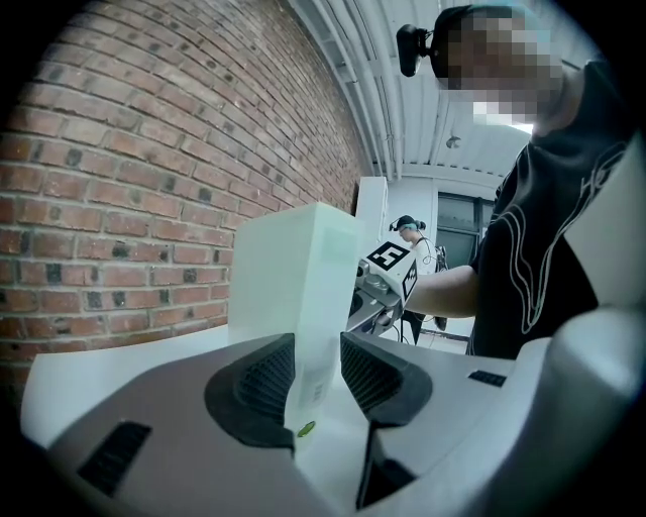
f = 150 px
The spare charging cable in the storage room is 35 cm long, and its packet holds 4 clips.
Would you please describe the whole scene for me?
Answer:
A pale box stands on a white surface between the dark, ridged jaws of a gripper, beside a brick wall. A person in a dark T-shirt and a cap stands to the right, holding a device with a black-and-white marker on it. Another person with headgear is in the background of the white-ceilinged room.
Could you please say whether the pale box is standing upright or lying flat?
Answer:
The pale box is standing upright.
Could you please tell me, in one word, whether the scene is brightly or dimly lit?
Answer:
Brightly
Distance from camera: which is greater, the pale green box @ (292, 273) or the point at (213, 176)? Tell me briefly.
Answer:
The point at (213, 176) is more distant.
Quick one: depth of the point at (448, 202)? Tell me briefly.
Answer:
232.6 cm.
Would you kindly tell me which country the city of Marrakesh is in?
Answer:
Marrakesh is in Morocco.
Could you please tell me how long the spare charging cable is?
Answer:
35 cm
